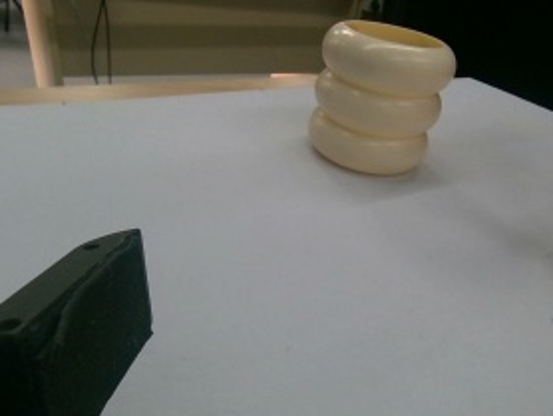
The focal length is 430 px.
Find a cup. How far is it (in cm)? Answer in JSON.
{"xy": [384, 78], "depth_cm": 30.5}
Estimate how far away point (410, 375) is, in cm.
19.4
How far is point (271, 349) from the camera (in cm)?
19.4
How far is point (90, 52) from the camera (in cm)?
137.1
